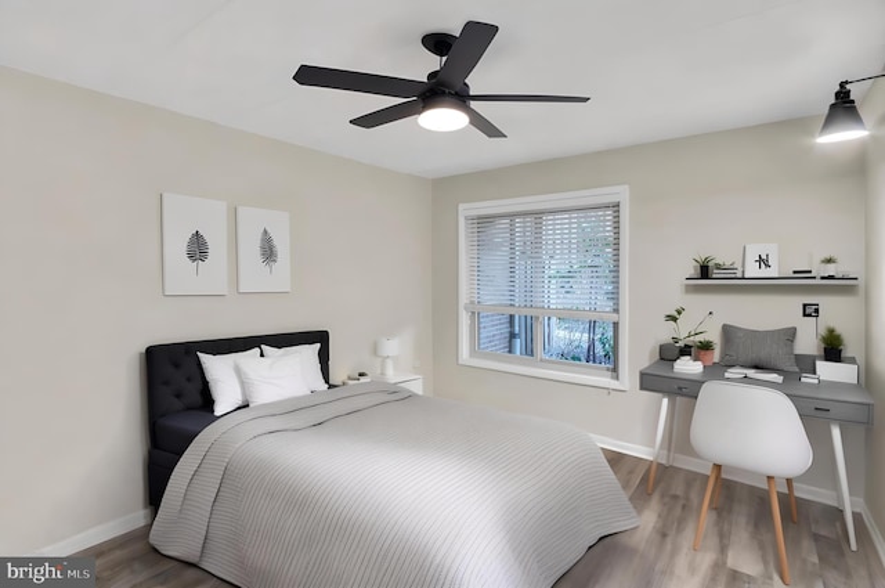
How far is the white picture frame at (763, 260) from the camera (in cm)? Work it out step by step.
Opposite edges: (743, 260), (778, 260)
Actual size ≈ 23.8 cm
Size in pixels = 778 − 743 = 35 px
Focal length ≈ 470 px
Depth = focal length × actual size / size in pixels = 470 × 23.8 / 35 = 319.6 cm
